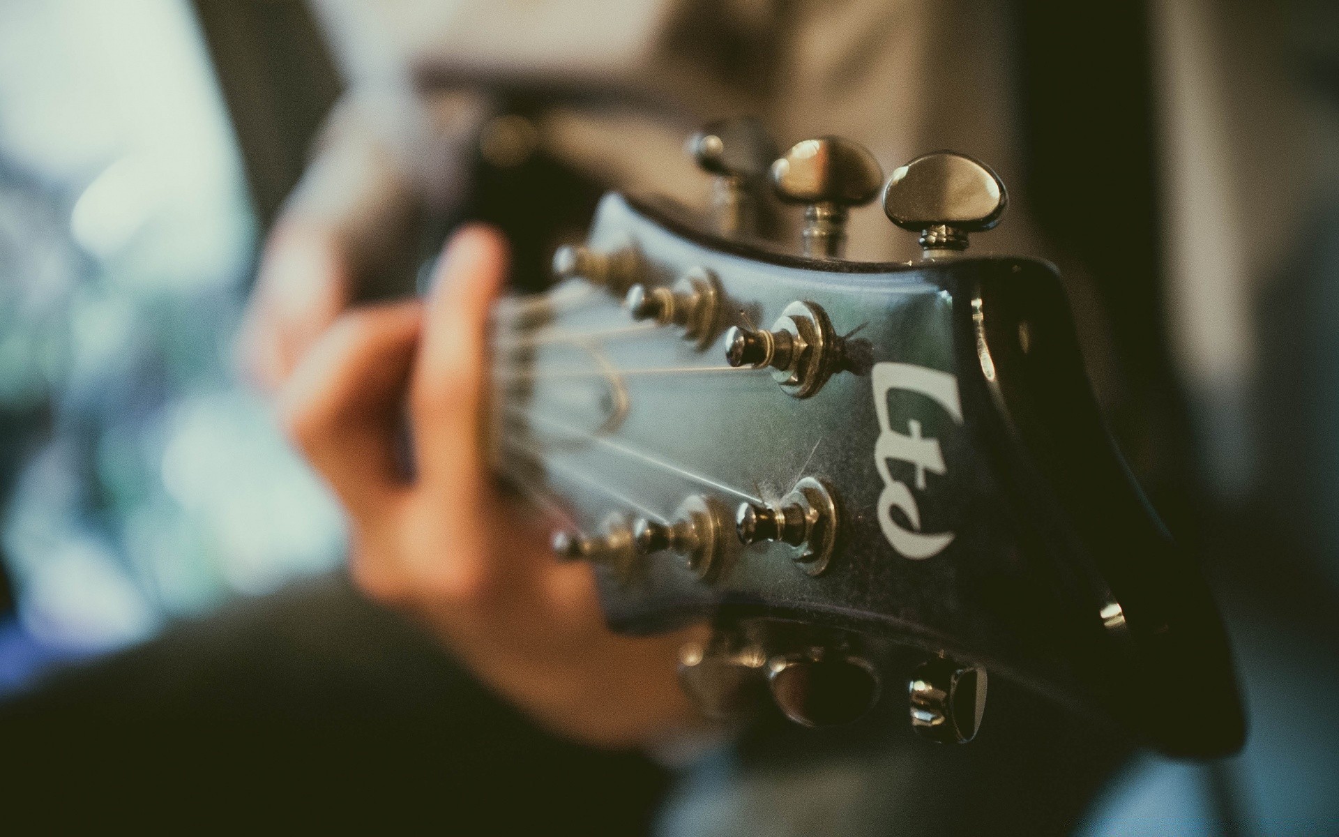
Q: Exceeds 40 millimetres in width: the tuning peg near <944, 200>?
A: no
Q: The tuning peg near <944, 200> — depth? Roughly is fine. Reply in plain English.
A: About 155 millimetres from the camera.
